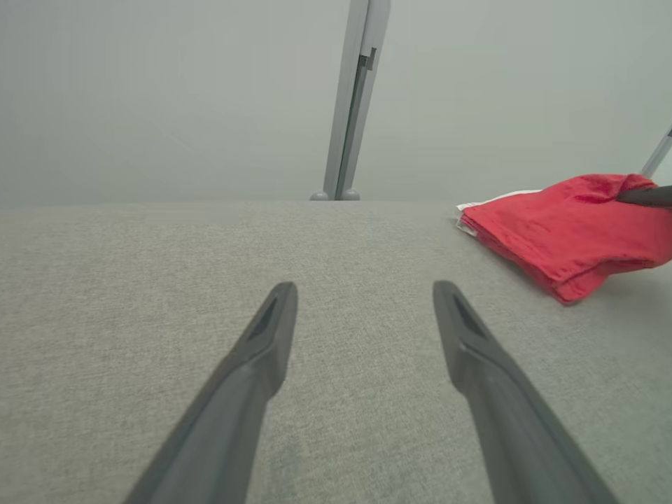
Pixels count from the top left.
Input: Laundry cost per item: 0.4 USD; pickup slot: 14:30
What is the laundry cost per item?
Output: The laundry cost is 0.4 USD per item.
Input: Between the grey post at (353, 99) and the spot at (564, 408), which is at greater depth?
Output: grey post at (353, 99)
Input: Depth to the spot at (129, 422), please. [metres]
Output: 0.156
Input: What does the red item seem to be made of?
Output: Fabric
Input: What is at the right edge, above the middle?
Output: A folded red cloth
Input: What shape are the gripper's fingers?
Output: Long and narrow, with bends
